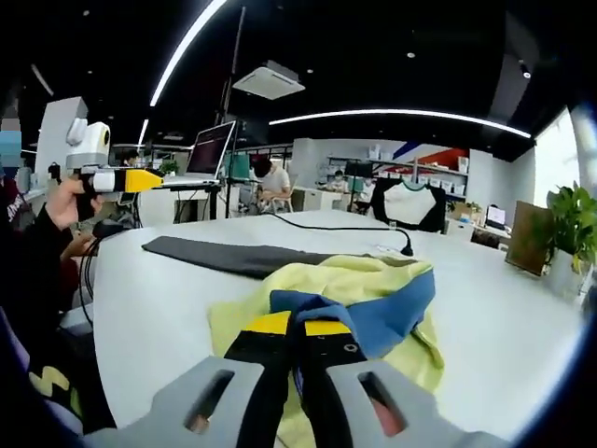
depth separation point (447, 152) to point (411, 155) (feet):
2.4
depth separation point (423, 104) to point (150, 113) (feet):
2.5
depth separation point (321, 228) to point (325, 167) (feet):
18.5
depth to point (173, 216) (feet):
5.8
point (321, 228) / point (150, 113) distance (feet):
18.9
